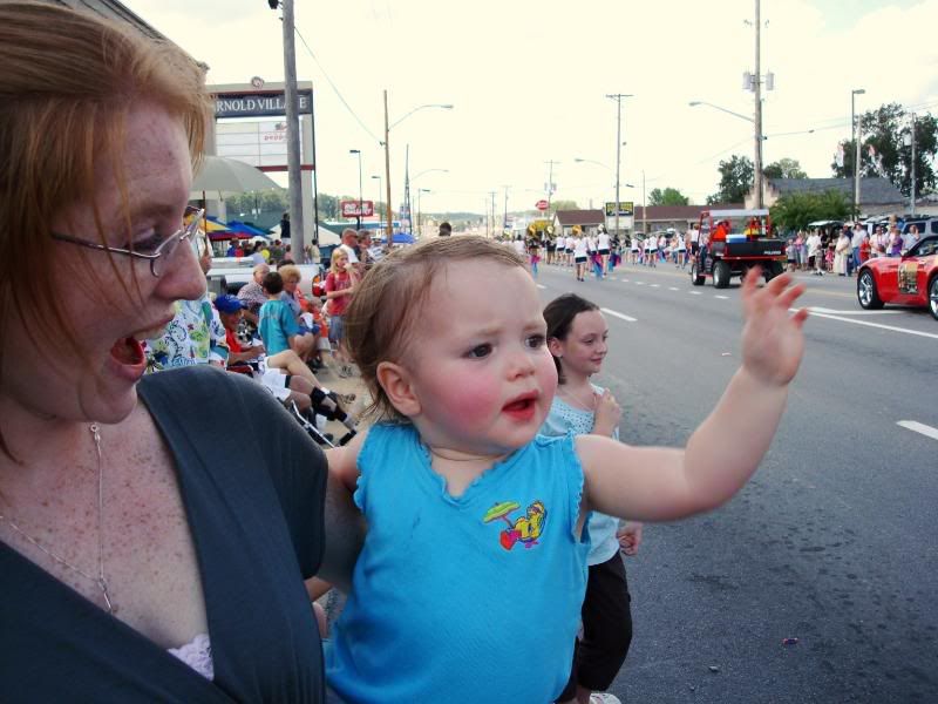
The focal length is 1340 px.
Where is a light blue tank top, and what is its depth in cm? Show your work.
Position in the image: (597, 520)
Endpoints: (557, 396), (609, 560)
Apparent size = √((609 - 557)² + (560 - 396)²) = 172 px
Real size ≈ 40.0 cm
Distance from the camera = focal length · real size / apparent size = 1340 · 40.0 / 172 = 311.6 cm
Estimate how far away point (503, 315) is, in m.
2.42
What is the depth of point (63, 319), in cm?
216.5
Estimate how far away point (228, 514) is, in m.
2.29
